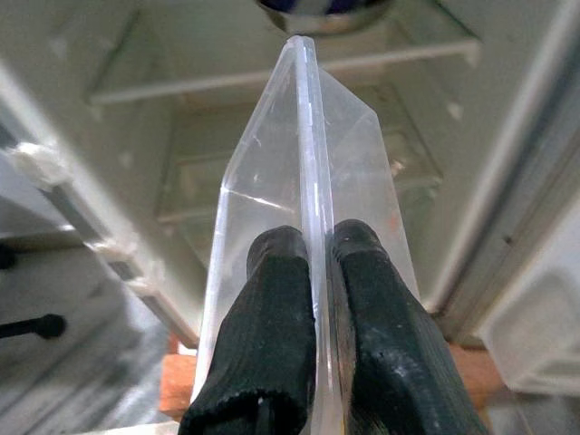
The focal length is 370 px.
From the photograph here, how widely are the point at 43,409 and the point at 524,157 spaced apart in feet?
3.332

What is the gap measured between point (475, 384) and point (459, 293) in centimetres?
18.8

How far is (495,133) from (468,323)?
0.317 meters

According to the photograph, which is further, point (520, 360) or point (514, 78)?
point (520, 360)

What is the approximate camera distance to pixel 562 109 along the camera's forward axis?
285 mm

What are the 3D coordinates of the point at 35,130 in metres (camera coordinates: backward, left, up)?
(-0.277, 0.195, 0.064)

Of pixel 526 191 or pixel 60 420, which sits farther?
pixel 60 420

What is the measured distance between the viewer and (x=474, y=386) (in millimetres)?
594

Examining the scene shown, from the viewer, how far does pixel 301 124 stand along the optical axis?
4.59 inches

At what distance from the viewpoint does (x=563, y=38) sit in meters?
0.262

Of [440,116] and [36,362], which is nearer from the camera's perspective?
[440,116]

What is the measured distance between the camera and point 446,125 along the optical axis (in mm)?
442

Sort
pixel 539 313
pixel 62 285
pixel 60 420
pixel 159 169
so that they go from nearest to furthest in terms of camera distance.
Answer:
1. pixel 539 313
2. pixel 159 169
3. pixel 60 420
4. pixel 62 285

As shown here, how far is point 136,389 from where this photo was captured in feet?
2.632

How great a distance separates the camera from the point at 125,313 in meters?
0.907

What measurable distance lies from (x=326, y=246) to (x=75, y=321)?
101.5cm

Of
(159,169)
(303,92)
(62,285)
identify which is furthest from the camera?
(62,285)

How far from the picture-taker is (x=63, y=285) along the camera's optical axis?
96.4 cm

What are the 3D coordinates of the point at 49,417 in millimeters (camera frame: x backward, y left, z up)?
(-792, 525, -442)

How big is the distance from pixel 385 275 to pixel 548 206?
341mm

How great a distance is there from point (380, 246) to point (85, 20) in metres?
0.401

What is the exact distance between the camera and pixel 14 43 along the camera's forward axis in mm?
262

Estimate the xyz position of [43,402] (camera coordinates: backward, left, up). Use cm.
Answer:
(-80.9, 54.9, -42.0)
